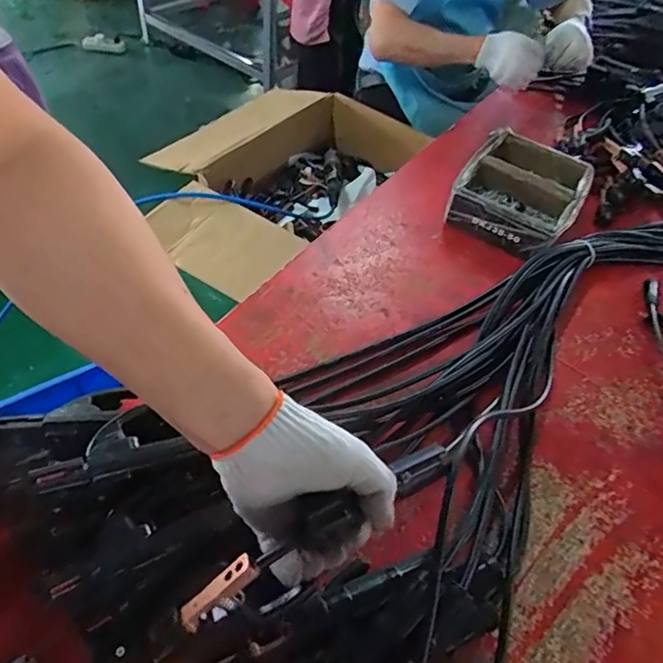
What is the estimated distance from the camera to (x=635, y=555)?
1.857ft

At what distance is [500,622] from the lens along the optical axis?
497 mm

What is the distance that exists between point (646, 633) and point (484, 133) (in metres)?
0.924

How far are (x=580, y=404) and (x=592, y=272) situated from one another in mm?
247

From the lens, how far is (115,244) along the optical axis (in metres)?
0.337

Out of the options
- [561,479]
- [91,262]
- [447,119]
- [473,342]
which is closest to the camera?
[91,262]

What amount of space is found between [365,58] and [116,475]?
124.0cm

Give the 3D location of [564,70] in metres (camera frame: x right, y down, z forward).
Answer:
(0.528, -0.592, 1.208)

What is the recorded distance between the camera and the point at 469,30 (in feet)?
3.995

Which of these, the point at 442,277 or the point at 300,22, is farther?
the point at 300,22

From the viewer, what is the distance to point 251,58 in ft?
8.458

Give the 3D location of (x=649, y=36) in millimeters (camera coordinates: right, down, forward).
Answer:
(864, -803, 1447)

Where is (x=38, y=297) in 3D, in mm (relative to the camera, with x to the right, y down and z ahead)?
(-183, -21, 333)

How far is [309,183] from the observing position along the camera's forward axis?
129.4 cm

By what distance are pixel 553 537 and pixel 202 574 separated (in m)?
0.368

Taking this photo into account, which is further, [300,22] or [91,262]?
[300,22]

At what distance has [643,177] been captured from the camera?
3.163 ft

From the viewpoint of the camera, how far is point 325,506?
385mm

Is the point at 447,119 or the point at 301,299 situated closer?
the point at 301,299

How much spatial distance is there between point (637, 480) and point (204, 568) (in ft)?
1.625

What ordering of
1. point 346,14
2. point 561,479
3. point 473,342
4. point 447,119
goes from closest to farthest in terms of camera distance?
point 561,479 → point 473,342 → point 447,119 → point 346,14

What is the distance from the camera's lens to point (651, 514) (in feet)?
1.965

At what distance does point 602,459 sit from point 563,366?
0.461 ft
